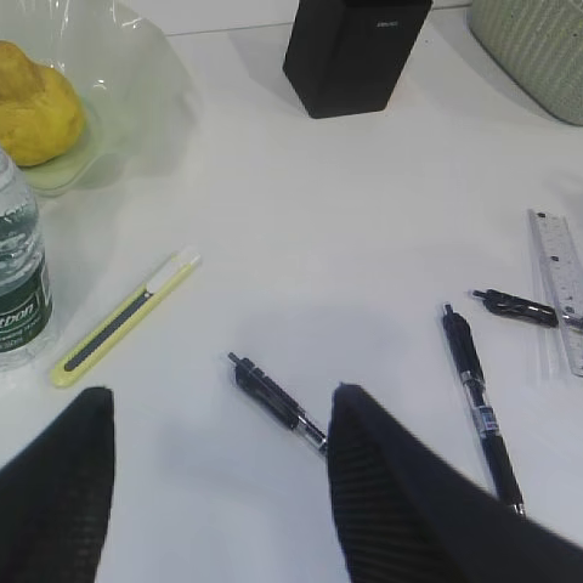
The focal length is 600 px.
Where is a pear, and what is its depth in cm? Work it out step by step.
Pixel: (33, 103)
Opposite edges: (17, 46), (48, 159)
Size in the image = √((48 − 17)² + (159 − 46)²) = 117 px
True size ≈ 7.5 cm
Distance = focal length × true size ÷ size in the image = 600 × 7.5 ÷ 117 = 38.5 cm
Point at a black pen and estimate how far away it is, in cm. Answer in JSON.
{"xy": [457, 328], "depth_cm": 39.6}
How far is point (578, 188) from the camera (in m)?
0.51
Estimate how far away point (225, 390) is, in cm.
36.2
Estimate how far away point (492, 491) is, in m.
0.34
